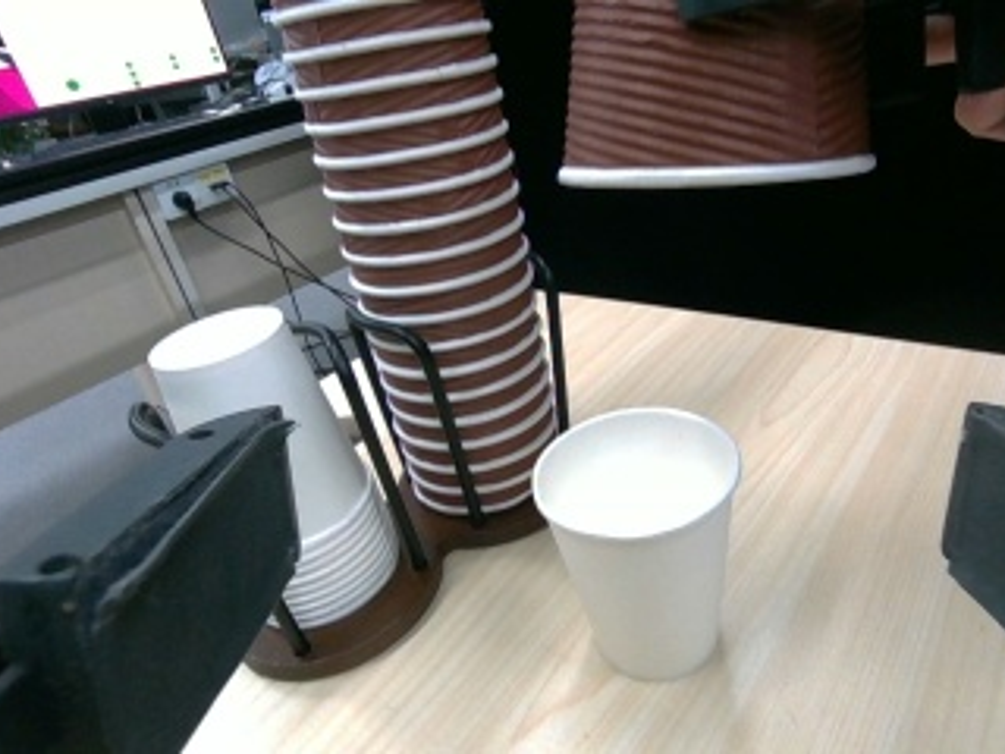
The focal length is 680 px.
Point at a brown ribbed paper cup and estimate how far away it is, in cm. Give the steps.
Pixel: (720, 102)
Edges: (570, 94), (865, 94)
Size in the image = 865 - 570 = 295 px
Real size: about 7.6 cm
Distance from the camera = focal length * real size / size in the image = 680 * 7.6 / 295 = 17.5 cm
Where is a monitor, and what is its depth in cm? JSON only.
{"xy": [23, 58], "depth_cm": 144.8}
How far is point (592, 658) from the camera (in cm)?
28.9
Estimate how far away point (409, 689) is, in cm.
28.8
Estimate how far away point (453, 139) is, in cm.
27.7
